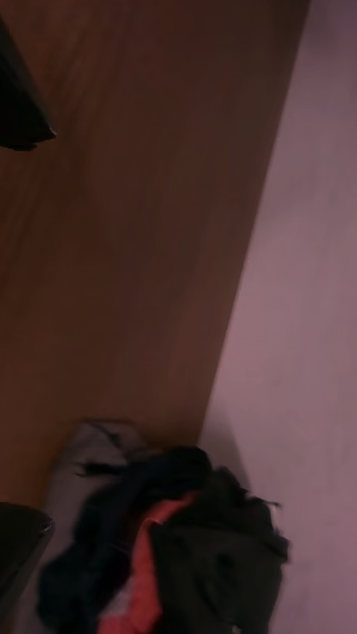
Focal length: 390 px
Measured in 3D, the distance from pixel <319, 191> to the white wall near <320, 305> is twenty centimetres.
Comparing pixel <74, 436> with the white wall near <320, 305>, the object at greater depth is the white wall near <320, 305>.
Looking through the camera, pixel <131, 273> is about forty centimetres away.
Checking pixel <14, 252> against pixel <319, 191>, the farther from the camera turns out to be pixel <319, 191>.
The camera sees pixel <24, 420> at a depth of thirty-one centimetres.
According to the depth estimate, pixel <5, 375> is twenty-nine centimetres from the camera.
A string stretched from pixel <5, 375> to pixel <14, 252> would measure nine centimetres.
